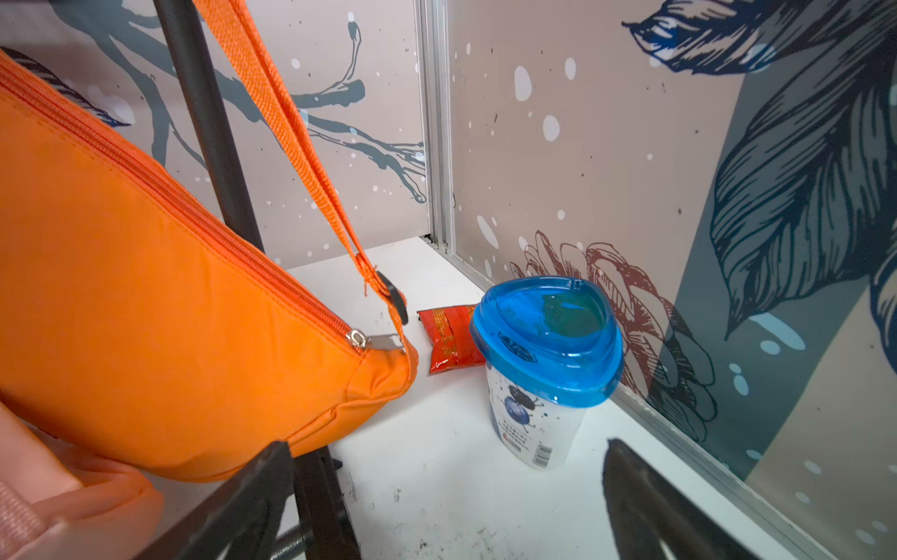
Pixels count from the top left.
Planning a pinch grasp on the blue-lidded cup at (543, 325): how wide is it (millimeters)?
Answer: 89mm
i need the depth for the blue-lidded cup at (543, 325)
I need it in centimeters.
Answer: 22.5cm
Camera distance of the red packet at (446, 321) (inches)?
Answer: 13.3in
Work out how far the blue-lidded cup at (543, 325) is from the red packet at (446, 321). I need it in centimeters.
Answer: 13.4cm
